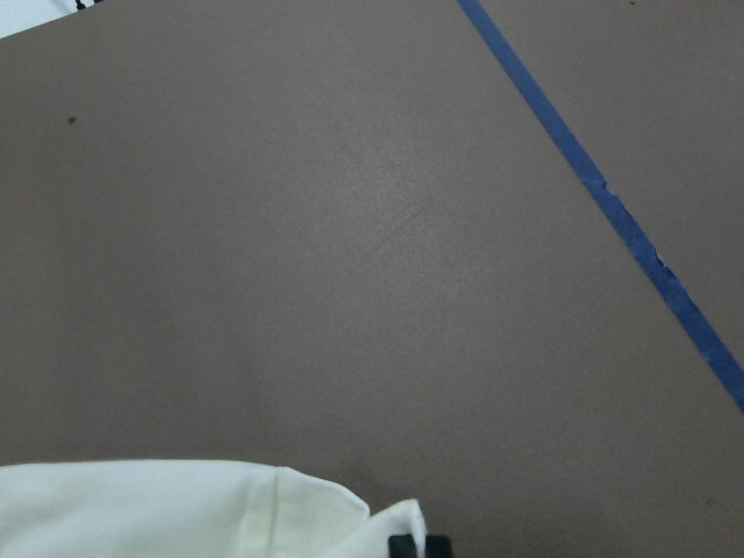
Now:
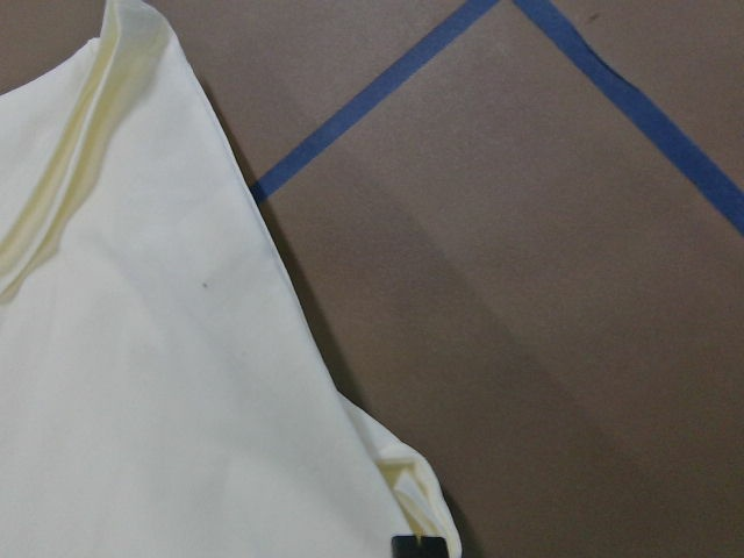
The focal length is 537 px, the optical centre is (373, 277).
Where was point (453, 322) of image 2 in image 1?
out of view
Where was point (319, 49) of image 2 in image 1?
out of view
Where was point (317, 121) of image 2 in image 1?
out of view
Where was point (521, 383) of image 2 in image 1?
out of view
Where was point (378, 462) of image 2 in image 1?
out of view
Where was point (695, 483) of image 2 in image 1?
out of view
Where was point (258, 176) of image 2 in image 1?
out of view
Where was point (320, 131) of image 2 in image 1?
out of view
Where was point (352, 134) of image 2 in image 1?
out of view
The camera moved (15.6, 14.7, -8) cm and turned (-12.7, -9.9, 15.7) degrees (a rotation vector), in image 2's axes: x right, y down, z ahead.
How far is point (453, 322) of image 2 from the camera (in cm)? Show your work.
In image 1: out of view, so can't triangulate
Estimated depth ≈ 21.5 cm
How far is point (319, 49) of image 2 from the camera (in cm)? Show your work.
In image 1: out of view, so can't triangulate
Estimated depth ≈ 25.4 cm
